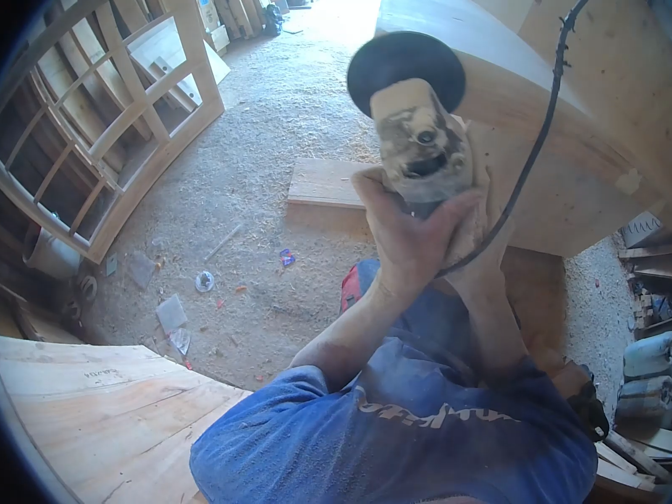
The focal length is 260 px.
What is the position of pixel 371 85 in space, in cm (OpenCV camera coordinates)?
(2.8, -14.7, 19.2)

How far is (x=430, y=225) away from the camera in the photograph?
0.217 meters

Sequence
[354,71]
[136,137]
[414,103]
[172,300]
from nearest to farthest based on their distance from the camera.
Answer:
[414,103] → [354,71] → [172,300] → [136,137]

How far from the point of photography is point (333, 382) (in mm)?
335

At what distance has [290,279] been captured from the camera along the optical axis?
94.2 cm

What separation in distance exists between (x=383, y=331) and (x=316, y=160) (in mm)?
945

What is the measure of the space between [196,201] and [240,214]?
25.9 centimetres

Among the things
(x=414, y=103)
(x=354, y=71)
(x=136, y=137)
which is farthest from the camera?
(x=136, y=137)

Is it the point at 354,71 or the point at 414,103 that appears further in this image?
the point at 354,71

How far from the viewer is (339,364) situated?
0.329 metres

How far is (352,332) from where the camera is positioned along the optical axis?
31.1cm

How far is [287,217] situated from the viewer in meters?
1.032

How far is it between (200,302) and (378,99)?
975 mm

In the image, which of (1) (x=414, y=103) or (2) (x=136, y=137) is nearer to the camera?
(1) (x=414, y=103)

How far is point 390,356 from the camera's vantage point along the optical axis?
490mm

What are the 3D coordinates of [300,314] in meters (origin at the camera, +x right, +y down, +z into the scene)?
(-0.131, 0.226, 0.912)

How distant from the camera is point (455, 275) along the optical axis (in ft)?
0.835

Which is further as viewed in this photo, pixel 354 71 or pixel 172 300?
pixel 172 300

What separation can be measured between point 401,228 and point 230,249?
0.890 m

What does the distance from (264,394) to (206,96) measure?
4.869ft

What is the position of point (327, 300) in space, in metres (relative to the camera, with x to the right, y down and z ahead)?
(-0.031, 0.175, 0.927)

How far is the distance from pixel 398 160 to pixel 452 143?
0.045m

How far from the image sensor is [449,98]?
0.652ft
